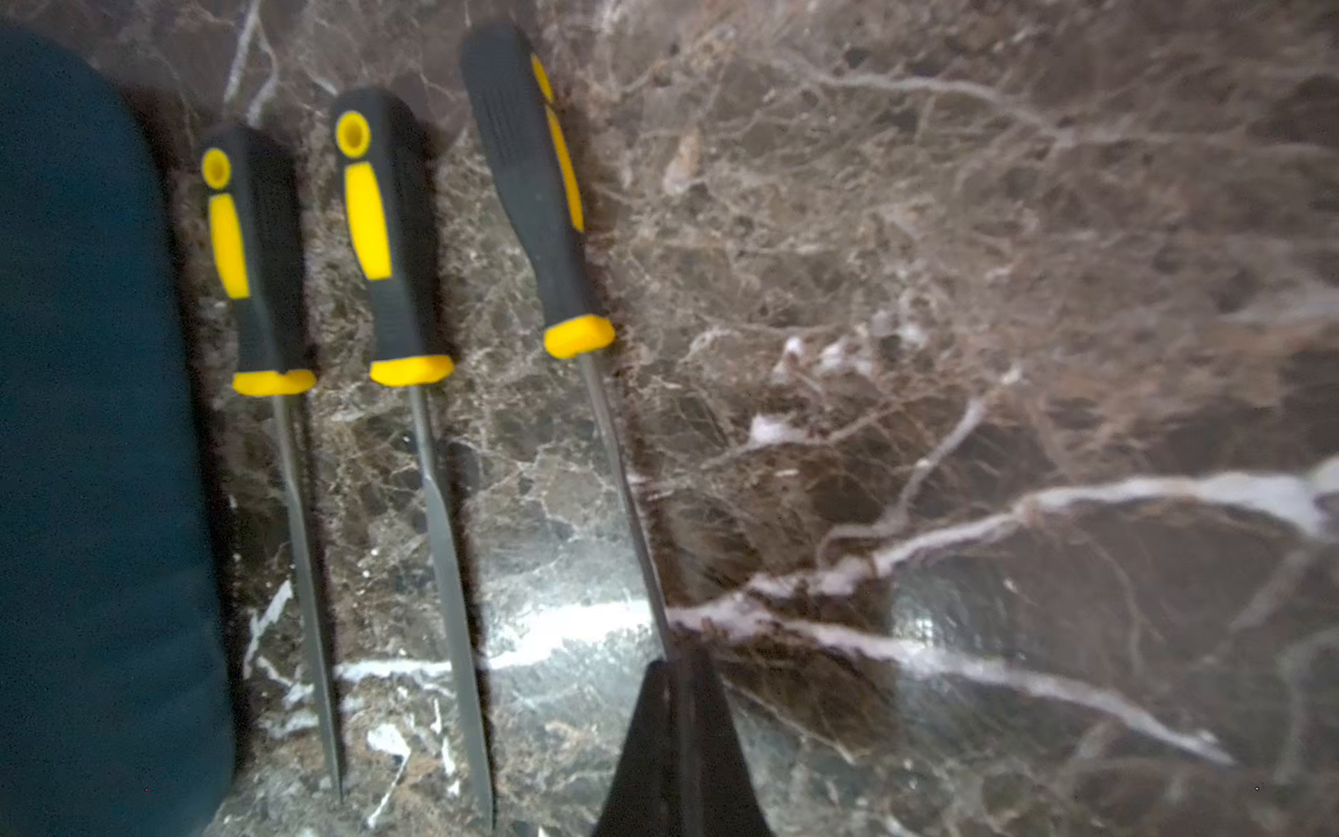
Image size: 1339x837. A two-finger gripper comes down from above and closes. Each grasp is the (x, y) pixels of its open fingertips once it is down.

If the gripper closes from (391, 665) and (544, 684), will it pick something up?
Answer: No

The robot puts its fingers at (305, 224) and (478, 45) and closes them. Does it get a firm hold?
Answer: No

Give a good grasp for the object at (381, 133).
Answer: [[331, 346], [527, 342]]

